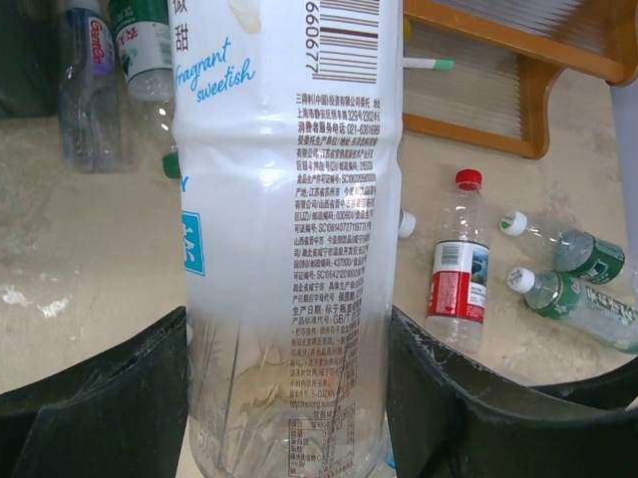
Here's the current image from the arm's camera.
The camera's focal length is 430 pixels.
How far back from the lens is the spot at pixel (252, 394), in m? 0.111
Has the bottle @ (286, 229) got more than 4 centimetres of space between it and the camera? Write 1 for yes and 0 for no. 1
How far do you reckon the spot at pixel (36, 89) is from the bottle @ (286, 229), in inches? 15.6
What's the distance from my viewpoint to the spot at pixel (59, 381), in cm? 8.1
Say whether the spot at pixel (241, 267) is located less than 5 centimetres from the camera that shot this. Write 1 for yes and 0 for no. 0
